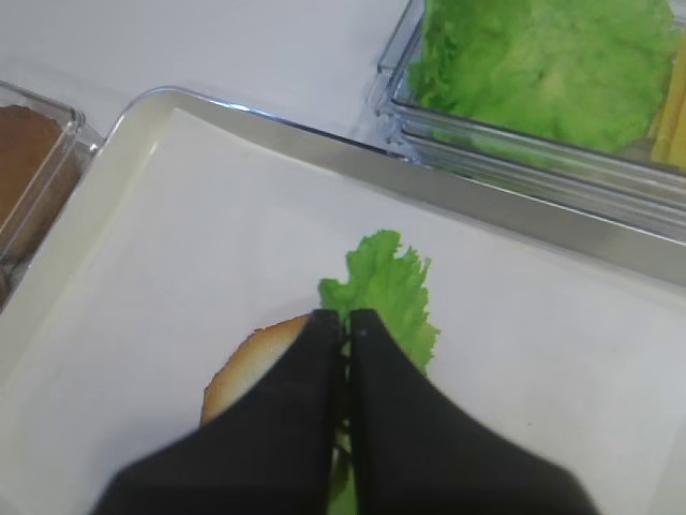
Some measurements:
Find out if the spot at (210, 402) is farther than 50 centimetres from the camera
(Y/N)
N.

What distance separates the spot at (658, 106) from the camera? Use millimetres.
Maybe 222 millimetres.

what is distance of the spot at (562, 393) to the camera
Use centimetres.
22.1 centimetres or so.

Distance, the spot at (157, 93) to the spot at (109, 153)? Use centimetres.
Roughly 4.5 centimetres.

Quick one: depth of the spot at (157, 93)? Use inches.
It's roughly 12.4 inches from the lens.

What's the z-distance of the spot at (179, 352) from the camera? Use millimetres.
The spot at (179, 352) sits about 276 millimetres away.

